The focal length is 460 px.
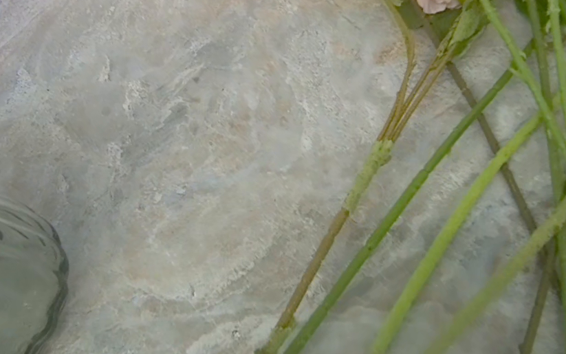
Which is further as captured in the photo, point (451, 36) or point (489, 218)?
point (451, 36)

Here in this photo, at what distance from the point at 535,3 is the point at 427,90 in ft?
0.313

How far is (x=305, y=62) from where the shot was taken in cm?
33.2

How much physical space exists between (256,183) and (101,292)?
11.2 centimetres

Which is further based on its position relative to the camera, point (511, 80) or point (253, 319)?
point (511, 80)

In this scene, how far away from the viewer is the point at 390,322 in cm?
24.4

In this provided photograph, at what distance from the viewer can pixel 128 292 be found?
28.1 cm

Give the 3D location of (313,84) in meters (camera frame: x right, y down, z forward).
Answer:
(0.020, -0.061, 0.322)

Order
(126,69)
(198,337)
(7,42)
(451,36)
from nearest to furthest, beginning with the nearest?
(198,337) → (451,36) → (126,69) → (7,42)

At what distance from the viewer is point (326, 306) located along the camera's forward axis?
0.237 meters

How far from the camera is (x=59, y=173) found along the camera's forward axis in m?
0.328

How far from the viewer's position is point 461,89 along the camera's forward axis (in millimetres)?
293

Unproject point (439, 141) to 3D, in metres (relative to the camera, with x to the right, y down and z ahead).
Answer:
(0.095, -0.022, 0.286)

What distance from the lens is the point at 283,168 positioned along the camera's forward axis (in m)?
0.297

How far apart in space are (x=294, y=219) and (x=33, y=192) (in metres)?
0.190

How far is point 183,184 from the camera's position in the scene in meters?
0.306

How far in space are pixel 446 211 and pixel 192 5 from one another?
25.5cm

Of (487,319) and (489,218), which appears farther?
(489,218)

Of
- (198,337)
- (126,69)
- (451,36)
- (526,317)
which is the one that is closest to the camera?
(526,317)

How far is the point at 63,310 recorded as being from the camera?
0.283 metres

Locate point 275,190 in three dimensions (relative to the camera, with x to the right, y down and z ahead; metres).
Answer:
(-0.006, 0.007, 0.292)

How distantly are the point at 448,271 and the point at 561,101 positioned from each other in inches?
4.58

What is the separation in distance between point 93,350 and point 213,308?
73mm
